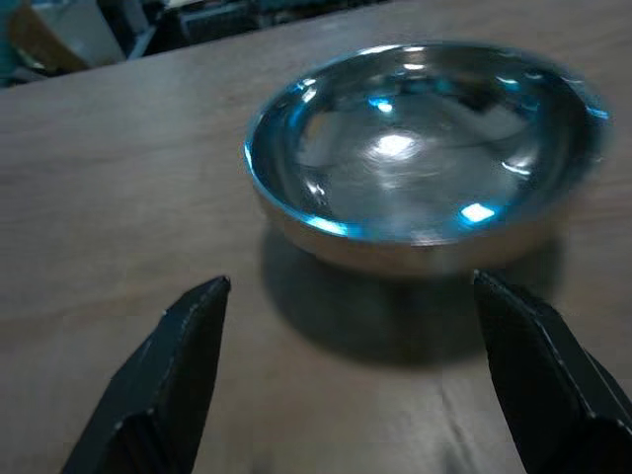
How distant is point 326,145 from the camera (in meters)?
0.239

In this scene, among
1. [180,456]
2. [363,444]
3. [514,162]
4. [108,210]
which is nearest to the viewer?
[180,456]

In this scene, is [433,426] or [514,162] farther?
[514,162]

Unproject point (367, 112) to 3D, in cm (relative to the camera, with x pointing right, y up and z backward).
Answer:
(2.9, 7.6, -24.8)

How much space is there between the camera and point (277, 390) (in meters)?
0.167

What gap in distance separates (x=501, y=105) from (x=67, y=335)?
0.859 ft

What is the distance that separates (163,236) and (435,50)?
19.7 centimetres

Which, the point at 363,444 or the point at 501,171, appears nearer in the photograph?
the point at 363,444

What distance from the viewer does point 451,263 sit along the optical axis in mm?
143

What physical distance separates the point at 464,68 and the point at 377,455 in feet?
0.669

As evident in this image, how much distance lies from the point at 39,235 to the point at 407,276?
257 millimetres

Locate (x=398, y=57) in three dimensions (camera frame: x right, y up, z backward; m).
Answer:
(0.047, 0.106, -0.240)

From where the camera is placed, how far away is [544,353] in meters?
0.073

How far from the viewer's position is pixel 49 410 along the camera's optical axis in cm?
18.0

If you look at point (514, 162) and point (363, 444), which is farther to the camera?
point (514, 162)

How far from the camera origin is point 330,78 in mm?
241

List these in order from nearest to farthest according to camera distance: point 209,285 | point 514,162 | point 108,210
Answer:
point 209,285, point 514,162, point 108,210

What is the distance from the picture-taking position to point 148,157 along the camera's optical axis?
330 mm

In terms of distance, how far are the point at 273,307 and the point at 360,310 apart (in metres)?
0.043

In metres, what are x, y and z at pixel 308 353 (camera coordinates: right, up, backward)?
(-0.005, -0.051, -0.176)

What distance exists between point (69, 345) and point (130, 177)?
0.490 ft

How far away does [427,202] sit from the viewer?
216 mm

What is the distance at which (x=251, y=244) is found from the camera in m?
0.233
